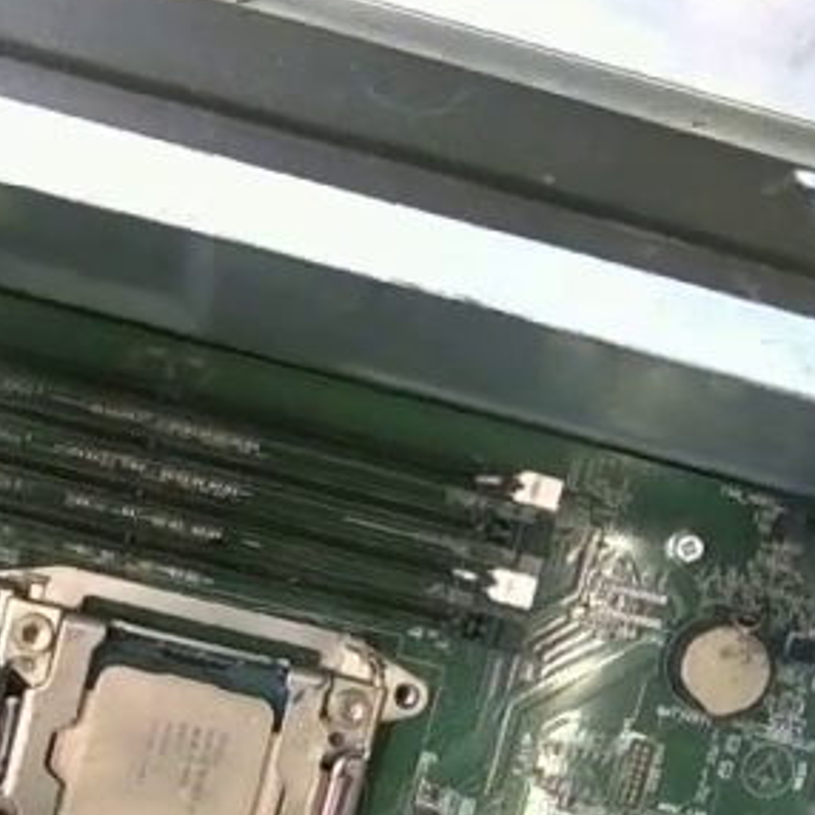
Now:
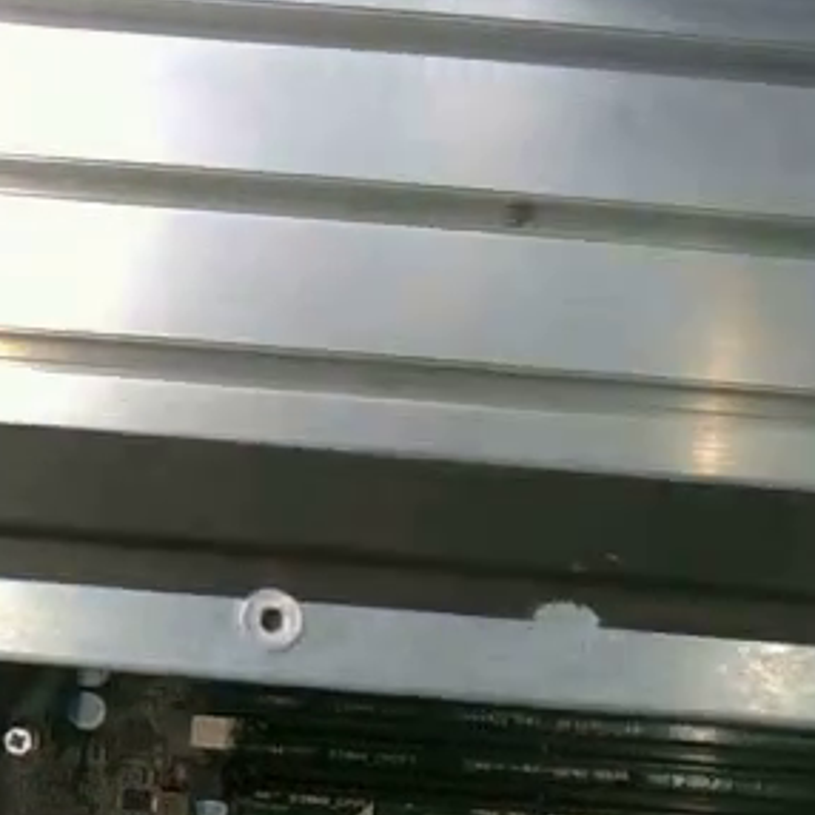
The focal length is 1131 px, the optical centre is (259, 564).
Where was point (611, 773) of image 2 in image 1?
[206, 530]
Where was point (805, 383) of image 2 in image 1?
hidden
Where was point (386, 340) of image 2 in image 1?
hidden
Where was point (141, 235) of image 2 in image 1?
out of view
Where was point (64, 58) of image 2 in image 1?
out of view
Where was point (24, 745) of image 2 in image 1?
out of view
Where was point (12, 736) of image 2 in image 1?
out of view
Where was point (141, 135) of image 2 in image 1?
out of view
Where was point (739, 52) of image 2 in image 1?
out of view
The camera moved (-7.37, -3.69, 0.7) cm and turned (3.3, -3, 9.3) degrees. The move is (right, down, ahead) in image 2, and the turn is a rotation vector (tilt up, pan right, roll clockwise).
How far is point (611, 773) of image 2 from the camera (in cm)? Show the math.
Same point in image 1: (206, 530)
Lens distortion: small
Without the rotation = (206, 530) rotated by (-3.3, 3, -9.3) degrees = (265, 599)
Parallax in x = 265 - 611 = -346 px
Pixels from centre = 265 - 259 = 6 px
Depth = (focal length * move right - pixels from centre * move ahead) / parallax = (1131 * (-7.37) - 6 * 0.7) / (-346) = (-8335.47 - 4.2) / (-346) = -8339.67 / (-346) = 24.1 cm
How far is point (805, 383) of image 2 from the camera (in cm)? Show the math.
Same point in image 1: hidden, so can't triangulate
Depth: about 26.3 cm
